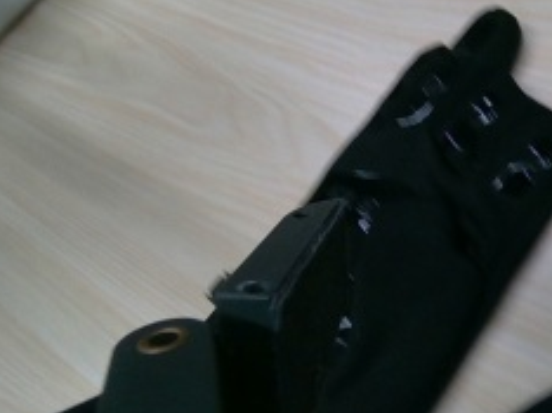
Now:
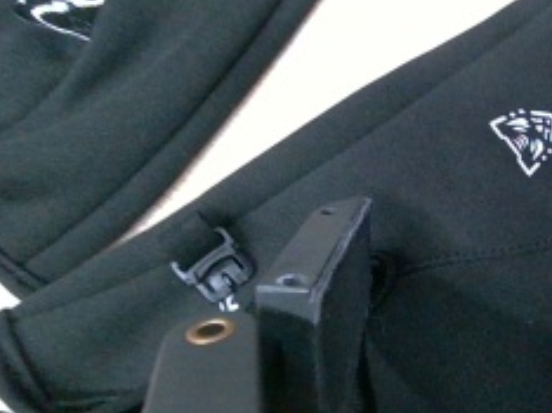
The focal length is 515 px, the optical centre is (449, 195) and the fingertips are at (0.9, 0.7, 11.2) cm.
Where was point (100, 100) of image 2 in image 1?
[347, 396]
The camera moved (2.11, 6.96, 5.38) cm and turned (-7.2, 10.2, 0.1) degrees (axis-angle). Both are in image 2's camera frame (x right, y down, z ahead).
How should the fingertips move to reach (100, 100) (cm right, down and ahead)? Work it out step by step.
Same point in image 1: (347, 396)
Lens distortion: small
Corrected for the turn = (347, 396) rotated by (7.2, -10.2, -0.1) degrees = (254, 333)
Shift in y = 333 - 100 = 233 px
Pixels from centre = 333 - 195 = 138 px
Depth = (focal length × move down - pixels from centre × move ahead) / shift = (515 × 6.96 - 138 × 5.38) / 233 = (3584.4 - 742.44) / 233 = 2841.96 / 233 = 12.2 cm
Right of the camera = (x - centre x) × depth / focal length = (100 - 449) × 12.2 / 515 = -8.3 cm
Down from the camera = (y - centre y) × depth / focal length = (100 - 195) × 12.2 / 515 = -2.3 cm
Offset = (right, down, depth) - fingertips = (-8.3, -2.3, 12.2) - (0.9, 0.7, 11.2) = (-9.2, -3.0, 1.0) cm
Between the fingers? no
